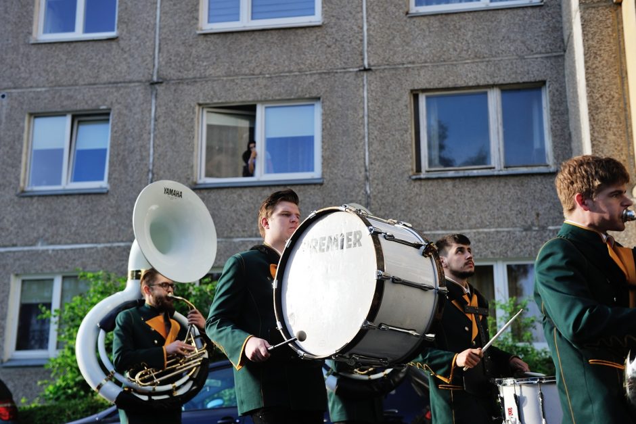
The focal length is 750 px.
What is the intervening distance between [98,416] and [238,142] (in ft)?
21.4

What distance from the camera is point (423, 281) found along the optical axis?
379 centimetres

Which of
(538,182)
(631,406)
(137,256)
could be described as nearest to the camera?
(631,406)

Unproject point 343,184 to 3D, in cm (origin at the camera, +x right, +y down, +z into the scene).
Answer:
(40, -43, 1199)

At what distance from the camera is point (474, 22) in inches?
479

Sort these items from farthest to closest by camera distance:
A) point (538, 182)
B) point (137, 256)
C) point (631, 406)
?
point (538, 182) → point (137, 256) → point (631, 406)

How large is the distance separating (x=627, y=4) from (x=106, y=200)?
8356mm

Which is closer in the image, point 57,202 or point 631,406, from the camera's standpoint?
point 631,406

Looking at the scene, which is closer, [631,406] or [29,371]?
[631,406]

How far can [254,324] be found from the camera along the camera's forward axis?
13.8 ft

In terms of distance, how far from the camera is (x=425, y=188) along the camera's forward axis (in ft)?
38.8

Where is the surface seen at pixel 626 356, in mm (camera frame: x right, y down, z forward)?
(1213, 566, 2961)

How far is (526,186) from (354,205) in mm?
7751

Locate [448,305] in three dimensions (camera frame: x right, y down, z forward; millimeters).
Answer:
(928, 670, 5371)

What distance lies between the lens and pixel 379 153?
1197 centimetres

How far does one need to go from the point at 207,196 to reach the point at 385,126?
3.12 metres

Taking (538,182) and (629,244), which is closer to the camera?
(629,244)

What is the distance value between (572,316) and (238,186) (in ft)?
31.7

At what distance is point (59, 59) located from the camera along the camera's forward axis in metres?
13.2

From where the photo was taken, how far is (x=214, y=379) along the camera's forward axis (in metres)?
7.30

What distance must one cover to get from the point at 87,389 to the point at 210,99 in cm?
505

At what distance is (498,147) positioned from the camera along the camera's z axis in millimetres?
11891

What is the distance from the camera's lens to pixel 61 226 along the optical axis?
41.4ft
